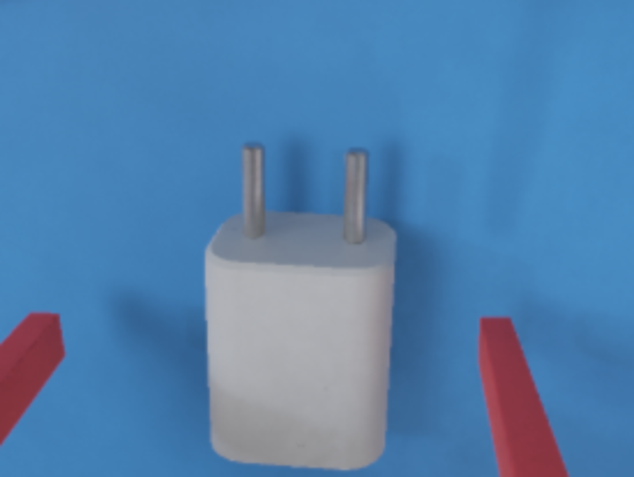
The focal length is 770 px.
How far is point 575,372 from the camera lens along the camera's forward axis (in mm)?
165

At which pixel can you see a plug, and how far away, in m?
(300, 328), 0.139 m

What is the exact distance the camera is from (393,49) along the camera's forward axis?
0.14 meters

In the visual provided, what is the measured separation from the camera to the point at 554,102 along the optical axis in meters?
0.14

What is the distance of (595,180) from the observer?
147 millimetres

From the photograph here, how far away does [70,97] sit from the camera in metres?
0.15

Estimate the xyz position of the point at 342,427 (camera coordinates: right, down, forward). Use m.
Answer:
(0.005, 0.035, 0.146)

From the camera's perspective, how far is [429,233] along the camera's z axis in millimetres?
156

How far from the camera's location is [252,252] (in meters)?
0.14

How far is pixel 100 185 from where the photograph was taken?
0.527 ft

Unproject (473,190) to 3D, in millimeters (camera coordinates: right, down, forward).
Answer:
(31, -10, 151)

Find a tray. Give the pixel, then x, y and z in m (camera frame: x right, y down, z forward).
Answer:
(519,169), at (0.040, -0.014, 0.148)
